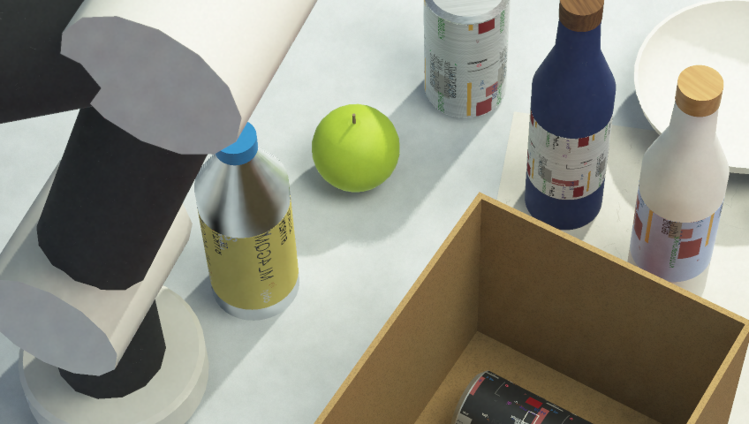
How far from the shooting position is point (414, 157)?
1487 mm

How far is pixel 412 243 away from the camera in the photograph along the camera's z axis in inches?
56.68

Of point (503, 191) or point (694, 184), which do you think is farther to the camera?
point (503, 191)

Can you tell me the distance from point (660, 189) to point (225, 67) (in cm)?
45.5

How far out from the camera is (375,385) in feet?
4.015

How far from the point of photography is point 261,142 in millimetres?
1500

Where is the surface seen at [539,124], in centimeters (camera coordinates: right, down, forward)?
(11.8, -6.3, 135.6)

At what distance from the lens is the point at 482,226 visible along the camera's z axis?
50.29 inches

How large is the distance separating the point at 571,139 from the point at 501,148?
146 millimetres

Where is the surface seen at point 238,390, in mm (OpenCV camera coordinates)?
(-99, 130, 1369)

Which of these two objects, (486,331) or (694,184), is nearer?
(694,184)

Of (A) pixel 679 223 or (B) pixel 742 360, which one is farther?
(A) pixel 679 223

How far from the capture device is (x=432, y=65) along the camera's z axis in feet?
4.826

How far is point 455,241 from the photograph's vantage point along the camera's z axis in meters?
1.242

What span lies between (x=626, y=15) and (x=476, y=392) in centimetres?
41.7

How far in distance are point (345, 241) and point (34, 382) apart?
26.2 centimetres

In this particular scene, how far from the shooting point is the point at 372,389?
1.221 meters
